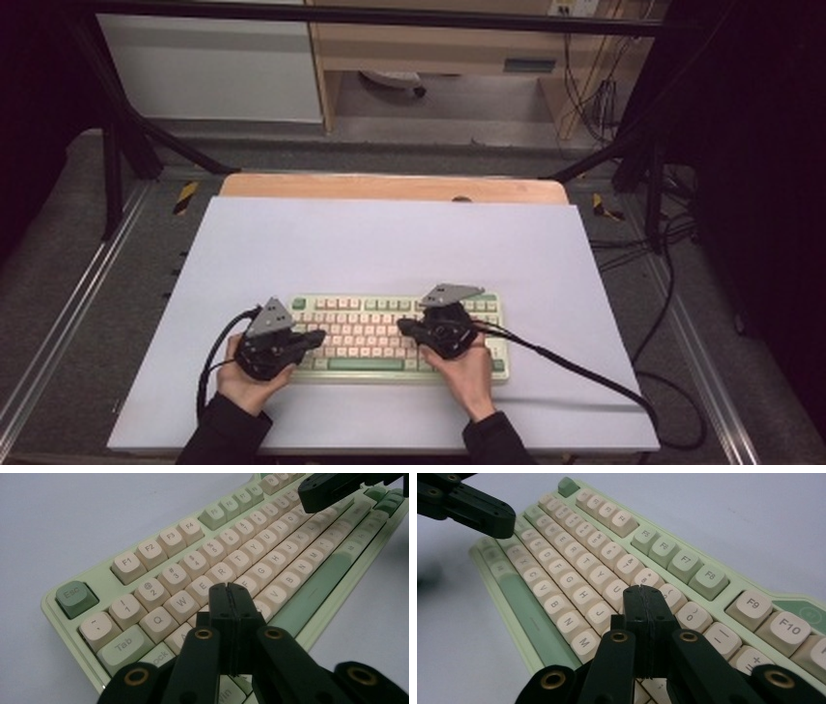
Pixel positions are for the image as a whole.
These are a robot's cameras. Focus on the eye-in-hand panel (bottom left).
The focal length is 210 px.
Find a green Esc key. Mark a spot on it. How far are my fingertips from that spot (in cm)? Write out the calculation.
Where the fingertips would meet: at (222, 602), depth ≈ 11.4 cm
Green Esc key: at (76, 599), depth ≈ 12.4 cm
Ahead = object depth − fingertip depth = 12.4 − 11.4 = 1.0 cm
Right of the fingertips ≈ -8.6 cm
Down from the fingertips ≈ -0.1 cm
Total distance = √(ahead² + right² + down²) = √(1.0² + (-8.6)² + (-0.1)²) = 8.7 cm
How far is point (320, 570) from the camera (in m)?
0.165
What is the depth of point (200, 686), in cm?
4.9
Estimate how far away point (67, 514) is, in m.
0.221
